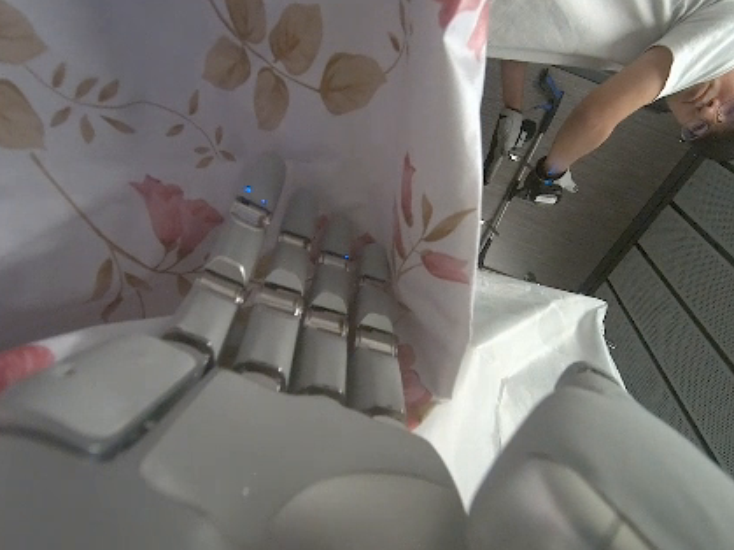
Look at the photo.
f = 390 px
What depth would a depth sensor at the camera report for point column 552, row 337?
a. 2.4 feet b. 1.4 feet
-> a. 2.4 feet
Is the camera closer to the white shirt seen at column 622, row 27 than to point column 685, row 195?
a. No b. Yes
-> b. Yes
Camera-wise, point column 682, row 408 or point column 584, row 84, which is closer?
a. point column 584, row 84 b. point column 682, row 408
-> b. point column 682, row 408
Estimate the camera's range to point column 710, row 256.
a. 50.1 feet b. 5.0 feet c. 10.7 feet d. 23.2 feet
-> b. 5.0 feet
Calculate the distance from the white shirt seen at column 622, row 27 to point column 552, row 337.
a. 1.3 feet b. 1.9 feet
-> b. 1.9 feet
